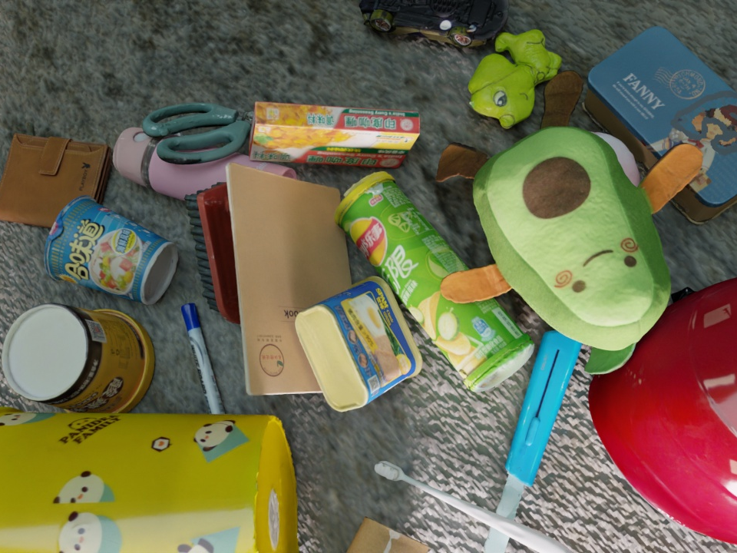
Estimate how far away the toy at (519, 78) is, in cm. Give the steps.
Opposite edges: (540, 30), (484, 116)
Actual span parallel to the image plane: about 10.2 cm
Apparent span = sqrt((540 - 484)^2 + (116 - 30)^2) = 103 px
Focal length: about 700 px
Depth = focal length * actual span / apparent span = 700 * 10.2 / 103 = 69.3 cm
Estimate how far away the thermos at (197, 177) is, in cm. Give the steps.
Opposite edges: (121, 132), (297, 177)
Actual span parallel to the image plane: about 19.5 cm
Apparent span = sqrt((297 - 121)^2 + (177 - 132)^2) = 182 px
Depth = focal length * actual span / apparent span = 700 * 19.5 / 182 = 75.0 cm
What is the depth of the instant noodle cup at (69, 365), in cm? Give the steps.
Opposite edges: (1, 358), (155, 358)
Actual span parallel to the image plane: about 15.4 cm
Apparent span = 155 - 1 = 154 px
Depth = focal length * actual span / apparent span = 700 * 15.4 / 154 = 70.0 cm
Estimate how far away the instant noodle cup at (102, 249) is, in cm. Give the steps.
Opposite edges: (51, 227), (168, 286)
Actual span parallel to the image plane: about 13.8 cm
Apparent span = sqrt((168 - 51)^2 + (286 - 227)^2) = 131 px
Depth = focal length * actual span / apparent span = 700 * 13.8 / 131 = 73.7 cm
